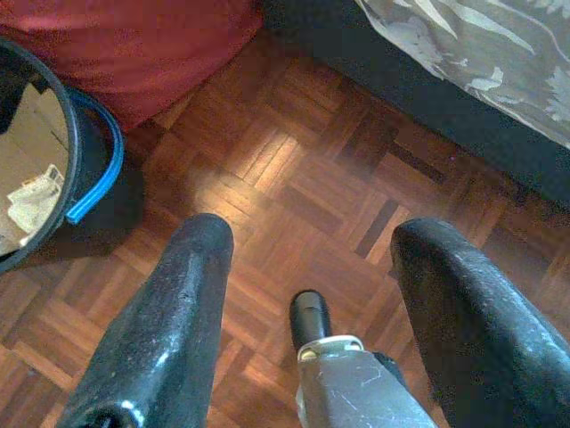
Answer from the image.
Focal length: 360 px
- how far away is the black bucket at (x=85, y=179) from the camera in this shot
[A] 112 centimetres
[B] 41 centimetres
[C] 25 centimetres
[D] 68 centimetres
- [B] 41 centimetres
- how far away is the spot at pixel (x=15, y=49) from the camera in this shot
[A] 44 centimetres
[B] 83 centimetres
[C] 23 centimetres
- [A] 44 centimetres
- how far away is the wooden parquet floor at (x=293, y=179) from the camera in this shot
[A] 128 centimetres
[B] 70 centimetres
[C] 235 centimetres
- [B] 70 centimetres
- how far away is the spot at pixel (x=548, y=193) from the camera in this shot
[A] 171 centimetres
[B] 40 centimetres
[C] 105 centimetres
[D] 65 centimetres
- [D] 65 centimetres
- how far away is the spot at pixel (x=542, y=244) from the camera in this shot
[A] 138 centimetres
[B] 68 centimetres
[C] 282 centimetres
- [B] 68 centimetres
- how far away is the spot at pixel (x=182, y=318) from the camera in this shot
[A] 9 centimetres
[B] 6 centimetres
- [B] 6 centimetres
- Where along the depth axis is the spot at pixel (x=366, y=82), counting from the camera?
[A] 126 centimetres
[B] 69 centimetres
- [B] 69 centimetres
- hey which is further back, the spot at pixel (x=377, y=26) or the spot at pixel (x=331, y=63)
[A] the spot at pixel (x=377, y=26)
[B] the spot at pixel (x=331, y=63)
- [B] the spot at pixel (x=331, y=63)
